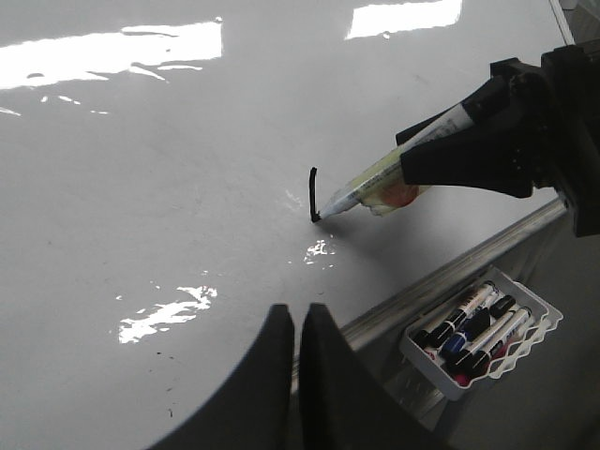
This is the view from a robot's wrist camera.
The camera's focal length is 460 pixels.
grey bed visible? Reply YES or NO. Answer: NO
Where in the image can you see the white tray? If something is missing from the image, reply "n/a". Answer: x=483, y=327
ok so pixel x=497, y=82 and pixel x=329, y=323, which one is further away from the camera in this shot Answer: Pixel x=497, y=82, I'd say.
